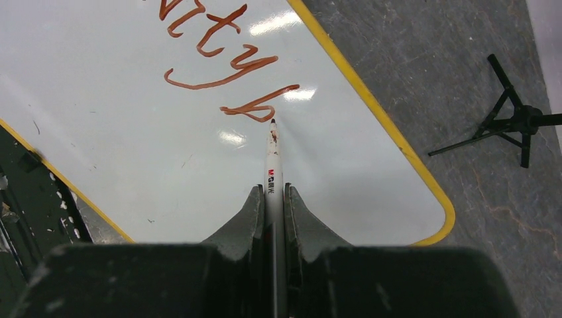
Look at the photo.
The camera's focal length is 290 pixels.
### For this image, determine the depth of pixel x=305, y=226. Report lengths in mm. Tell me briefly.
Maybe 91 mm.

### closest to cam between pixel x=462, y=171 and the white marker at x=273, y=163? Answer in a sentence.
The white marker at x=273, y=163 is the nearer one.

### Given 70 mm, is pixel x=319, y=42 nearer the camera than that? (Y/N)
N

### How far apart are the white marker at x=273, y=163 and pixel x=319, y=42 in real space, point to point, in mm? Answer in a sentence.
It comes to 75 mm.

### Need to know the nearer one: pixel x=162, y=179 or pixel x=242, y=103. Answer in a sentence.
Pixel x=242, y=103 is closest.

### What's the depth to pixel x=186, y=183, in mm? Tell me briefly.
243 mm or so.

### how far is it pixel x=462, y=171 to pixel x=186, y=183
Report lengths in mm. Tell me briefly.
roughly 406 mm

